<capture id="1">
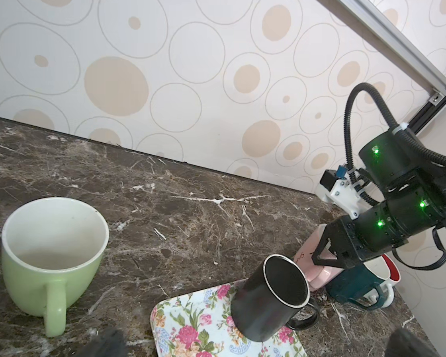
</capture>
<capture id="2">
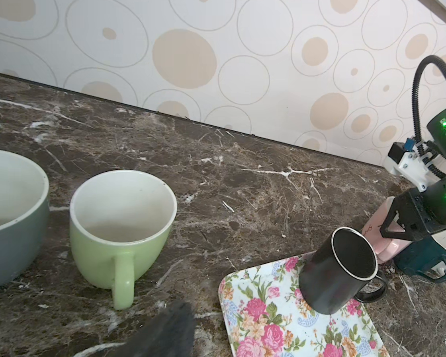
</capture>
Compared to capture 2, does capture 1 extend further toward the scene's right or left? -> Right.
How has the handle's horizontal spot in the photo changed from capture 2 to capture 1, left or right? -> Left.
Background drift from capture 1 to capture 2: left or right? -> Right.
